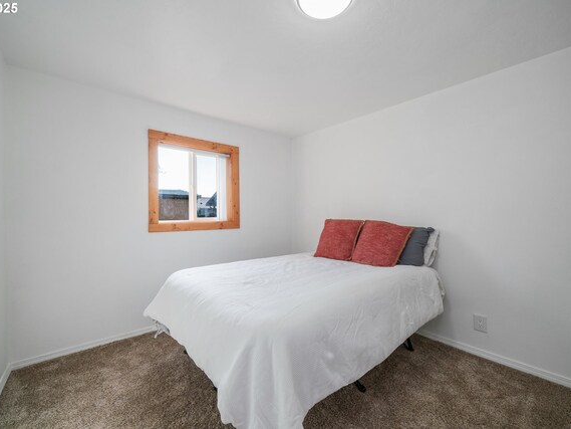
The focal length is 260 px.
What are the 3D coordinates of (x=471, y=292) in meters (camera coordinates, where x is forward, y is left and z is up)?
(2.22, -1.62, -0.68)

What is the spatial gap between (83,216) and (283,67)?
7.06ft

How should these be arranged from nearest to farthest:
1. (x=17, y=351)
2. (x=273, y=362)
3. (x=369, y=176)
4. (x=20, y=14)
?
(x=273, y=362) → (x=20, y=14) → (x=17, y=351) → (x=369, y=176)

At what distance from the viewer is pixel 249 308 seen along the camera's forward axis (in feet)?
4.50

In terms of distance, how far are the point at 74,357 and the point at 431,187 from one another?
3.48 metres

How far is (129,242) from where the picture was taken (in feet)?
8.53

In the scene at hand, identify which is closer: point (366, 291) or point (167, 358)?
point (366, 291)

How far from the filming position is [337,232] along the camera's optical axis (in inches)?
111

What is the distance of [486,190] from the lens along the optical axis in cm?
213

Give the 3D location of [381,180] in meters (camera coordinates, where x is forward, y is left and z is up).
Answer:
(2.86, -1.08, 0.38)

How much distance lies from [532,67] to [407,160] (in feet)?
3.58

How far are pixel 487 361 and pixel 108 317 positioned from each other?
131 inches

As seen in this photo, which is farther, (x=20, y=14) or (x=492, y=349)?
(x=492, y=349)

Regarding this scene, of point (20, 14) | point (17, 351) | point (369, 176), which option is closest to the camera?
point (20, 14)

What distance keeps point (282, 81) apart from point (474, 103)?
1663mm

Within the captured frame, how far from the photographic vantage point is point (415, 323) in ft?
6.24

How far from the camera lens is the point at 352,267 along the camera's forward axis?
2250 millimetres

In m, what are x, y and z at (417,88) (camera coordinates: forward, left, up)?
(2.37, -1.23, 1.16)

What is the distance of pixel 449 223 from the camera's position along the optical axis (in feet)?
7.71

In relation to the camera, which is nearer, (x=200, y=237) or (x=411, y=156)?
(x=411, y=156)

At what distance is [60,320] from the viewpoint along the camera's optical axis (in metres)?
2.26

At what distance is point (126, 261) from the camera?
8.47 ft

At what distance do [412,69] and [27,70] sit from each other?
10.2 ft
